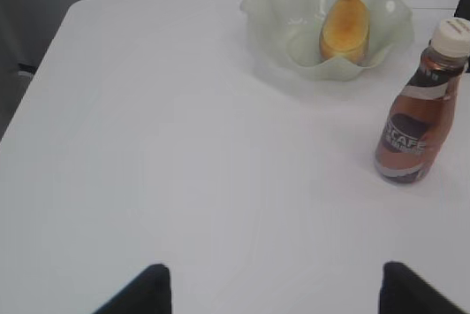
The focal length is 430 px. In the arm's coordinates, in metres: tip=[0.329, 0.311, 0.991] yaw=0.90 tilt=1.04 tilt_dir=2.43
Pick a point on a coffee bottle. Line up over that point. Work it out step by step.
Coffee bottle: pixel (422, 106)
Going straight down, the gripper lands: below the picture
Offset right in the picture ~ 0.133 m
Offset up in the picture ~ 0.226 m
Picture right, in the arm's axes = (cos(yaw), sin(yaw)) = (cos(0.90), sin(0.90)) = (0.622, 0.783)
Picture up, in the arm's axes = (-sin(yaw), cos(yaw)) = (-0.783, 0.622)
Move = offset right * picture right + offset up * picture up = 0.133 * (0.622, 0.783) + 0.226 * (-0.783, 0.622) = (-0.094, 0.245) m
Target = tip + move = (0.329, 0.311) + (-0.094, 0.245) = (0.235, 0.556) m
Distance to move = sqrt((-0.094)**2 + 0.245**2) = 0.262 m
Lined up to begin with (within 0.02 m)? 0.262 >= 0.02, so no
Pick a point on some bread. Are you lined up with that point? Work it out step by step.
Bread: pixel (344, 27)
Going straight down, the gripper lands: below the picture
Offset right in the picture ~ 0.093 m
Offset up in the picture ~ 0.396 m
Picture right, in the arm's axes = (cos(yaw), sin(yaw)) = (cos(0.90), sin(0.90)) = (0.622, 0.783)
Picture up, in the arm's axes = (-sin(yaw), cos(yaw)) = (-0.783, 0.622)
Move = offset right * picture right + offset up * picture up = 0.093 * (0.622, 0.783) + 0.396 * (-0.783, 0.622) = (-0.252, 0.319) m
Target = tip + move = (0.329, 0.311) + (-0.252, 0.319) = (0.077, 0.630) m
Distance to move = sqrt((-0.252)**2 + 0.319**2) = 0.407 m
Lined up (within 0.02 m)? 0.407 >= 0.02, so no
